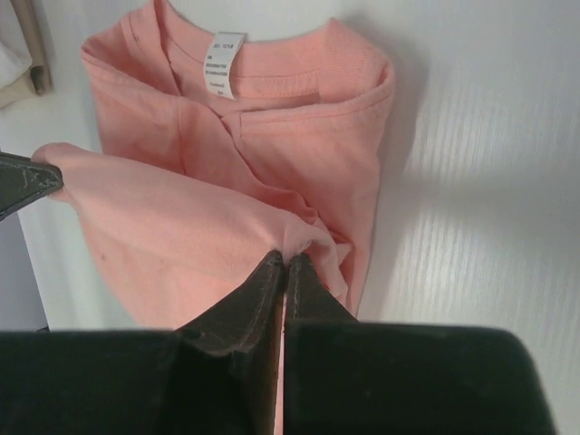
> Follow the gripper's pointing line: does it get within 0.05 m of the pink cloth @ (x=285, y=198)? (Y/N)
Y
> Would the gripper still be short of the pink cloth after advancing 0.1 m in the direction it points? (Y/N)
N
